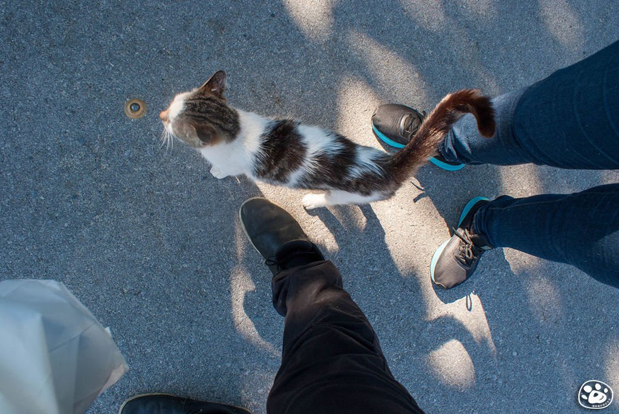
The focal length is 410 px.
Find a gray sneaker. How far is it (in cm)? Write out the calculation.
Position in the image: (460, 250)
Edge pixels: (443, 287), (484, 197)
Span in pixels = sqrt((484 - 443)**2 + (287 - 197)**2) = 99 px
True span ~ 22.1 cm
Depth = focal length * true span / span in pixels = 410 * 22.1 / 99 = 91.5 cm
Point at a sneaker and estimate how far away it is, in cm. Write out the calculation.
Position in the image: (175, 406)
Edge pixels: (123, 404), (251, 413)
Span in pixels = sqrt((251 - 123)**2 + (413 - 404)**2) = 128 px
True span ~ 26.3 cm
Depth = focal length * true span / span in pixels = 410 * 26.3 / 128 = 84.2 cm
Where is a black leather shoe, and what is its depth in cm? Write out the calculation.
Position in the image: (277, 236)
Edge pixels: (242, 203), (306, 263)
Span in pixels = sqrt((306 - 242)**2 + (263 - 203)**2) = 88 px
True span ~ 18.7 cm
Depth = focal length * true span / span in pixels = 410 * 18.7 / 88 = 87.1 cm
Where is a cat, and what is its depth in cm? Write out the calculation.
Position in the image: (310, 145)
Edge pixels: (169, 137), (491, 135)
Span in pixels = sqrt((491 - 169)**2 + (137 - 135)**2) = 322 px
True span ~ 61.0 cm
Depth = focal length * true span / span in pixels = 410 * 61.0 / 322 = 77.7 cm
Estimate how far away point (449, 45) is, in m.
0.973
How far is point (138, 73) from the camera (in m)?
0.885
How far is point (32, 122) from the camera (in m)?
0.858
